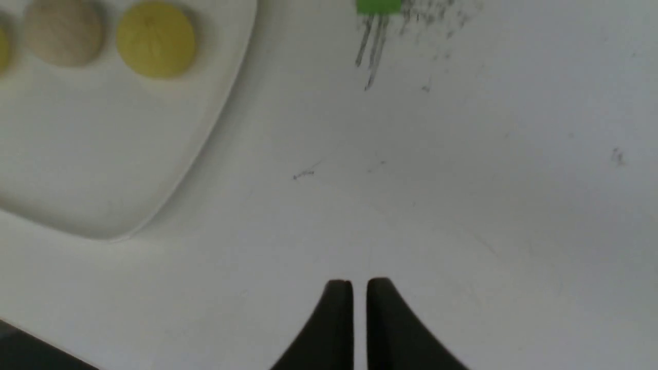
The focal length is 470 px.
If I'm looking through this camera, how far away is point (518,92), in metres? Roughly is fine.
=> I'd estimate 0.39 metres.
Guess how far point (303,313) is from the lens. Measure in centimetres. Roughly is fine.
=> 34 centimetres, roughly.
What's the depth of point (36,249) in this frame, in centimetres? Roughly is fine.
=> Approximately 34 centimetres.
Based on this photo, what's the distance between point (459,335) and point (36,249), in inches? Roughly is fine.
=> Around 12 inches, point to point.
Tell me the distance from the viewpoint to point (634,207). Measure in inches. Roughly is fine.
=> Close to 15 inches.
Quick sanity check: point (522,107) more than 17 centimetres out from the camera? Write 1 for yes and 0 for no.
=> 1
